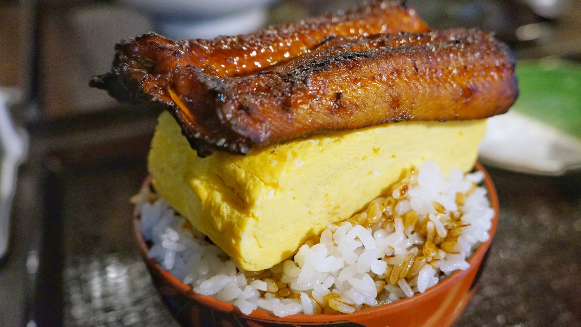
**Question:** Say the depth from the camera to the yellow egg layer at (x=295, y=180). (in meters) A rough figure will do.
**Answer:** 0.20 meters

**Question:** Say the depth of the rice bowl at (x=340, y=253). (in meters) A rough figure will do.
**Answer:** 0.21 meters

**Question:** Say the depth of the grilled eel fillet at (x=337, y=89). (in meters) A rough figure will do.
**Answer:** 0.20 meters

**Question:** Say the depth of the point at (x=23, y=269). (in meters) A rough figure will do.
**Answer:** 0.28 meters

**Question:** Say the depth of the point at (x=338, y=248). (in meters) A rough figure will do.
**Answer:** 0.21 meters

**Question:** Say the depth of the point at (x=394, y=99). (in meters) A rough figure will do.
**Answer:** 0.21 meters

